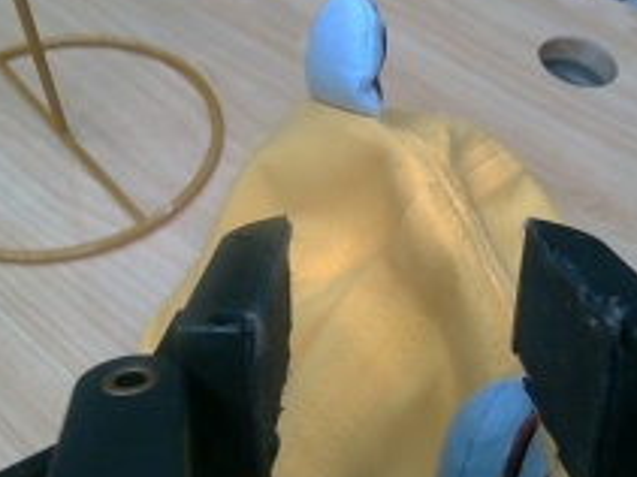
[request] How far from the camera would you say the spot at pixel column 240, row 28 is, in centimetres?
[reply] 40.5 centimetres.
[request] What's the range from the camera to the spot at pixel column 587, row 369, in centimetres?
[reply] 7.7 centimetres.
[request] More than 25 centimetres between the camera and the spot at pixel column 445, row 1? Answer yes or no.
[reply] Yes.
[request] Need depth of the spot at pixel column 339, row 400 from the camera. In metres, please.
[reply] 0.161 metres.
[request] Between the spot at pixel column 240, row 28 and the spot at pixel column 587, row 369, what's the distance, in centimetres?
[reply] 36.7 centimetres.
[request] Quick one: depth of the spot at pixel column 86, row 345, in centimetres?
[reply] 27.2 centimetres.
